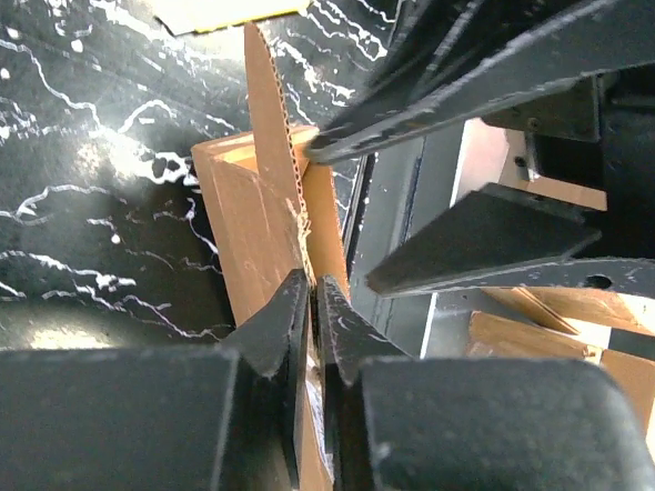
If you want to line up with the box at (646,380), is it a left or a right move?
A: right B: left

A

